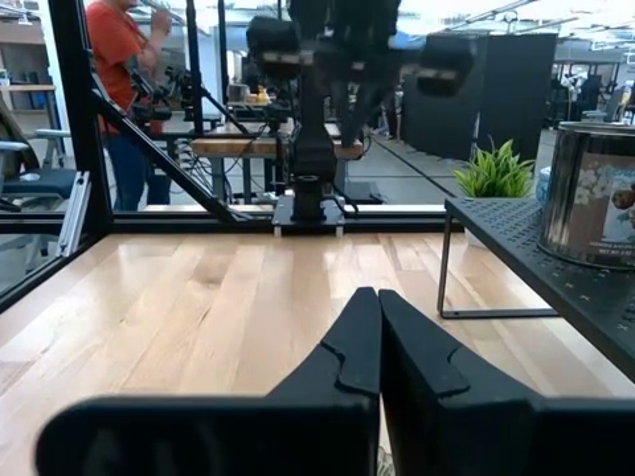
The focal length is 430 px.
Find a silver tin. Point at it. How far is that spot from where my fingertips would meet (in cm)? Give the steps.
Where the fingertips would meet: pixel (381, 312), depth ~ 10.9 cm
Silver tin: pixel (615, 160), depth ~ 26.1 cm
Forward = object depth - fingertip depth = 26.1 - 10.9 = 15.2 cm
Right of the fingertips ~ 15.9 cm
Down from the fingertips ~ -6.7 cm
Distance = sqrt(forward**2 + right**2 + down**2) = sqrt(15.2**2 + 15.9**2 + (-6.7)**2) = 23.0 cm
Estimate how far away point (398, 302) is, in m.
0.096
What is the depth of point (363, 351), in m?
0.073
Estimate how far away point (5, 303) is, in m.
0.500
